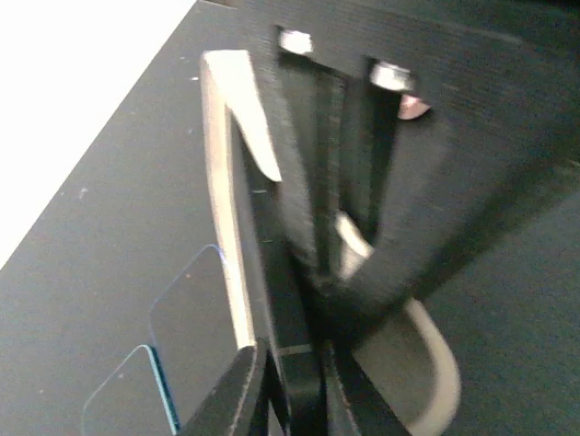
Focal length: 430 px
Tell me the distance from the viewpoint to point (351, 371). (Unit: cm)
approx. 7.6 cm
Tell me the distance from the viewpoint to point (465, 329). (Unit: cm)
approx. 17.1 cm
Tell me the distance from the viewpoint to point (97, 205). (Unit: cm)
approx. 43.3 cm
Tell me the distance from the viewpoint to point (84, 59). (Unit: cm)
approx. 49.1 cm
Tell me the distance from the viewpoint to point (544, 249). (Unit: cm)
approx. 16.6 cm
